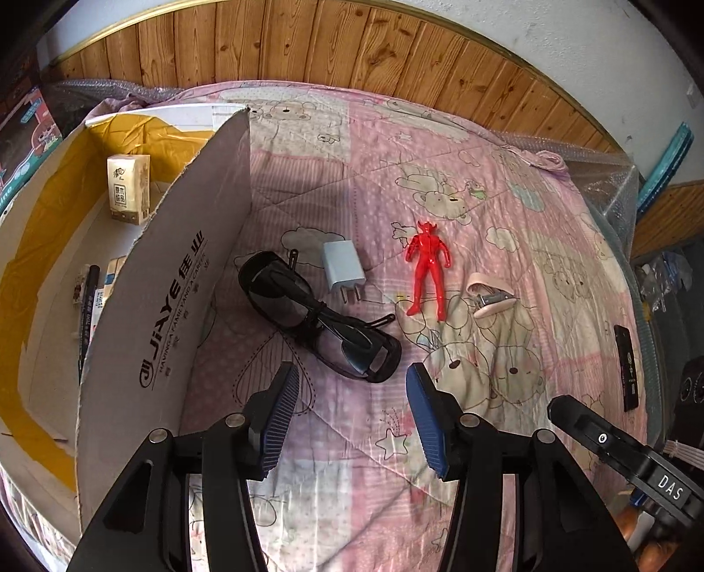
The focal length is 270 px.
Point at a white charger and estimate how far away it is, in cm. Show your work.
Pixel: (341, 261)
Opposite edges: (326, 275), (361, 267)
Size in the image = √((361 − 326)² + (275 − 267)²) = 36 px
Physical size ≈ 3.2 cm
Distance = focal length × physical size / size in the image = 270 × 3.2 / 36 = 24.0 cm
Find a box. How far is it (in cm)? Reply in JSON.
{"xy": [130, 195], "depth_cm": 19.3}
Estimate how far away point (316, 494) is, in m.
0.166
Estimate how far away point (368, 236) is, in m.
0.279
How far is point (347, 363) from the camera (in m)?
0.217
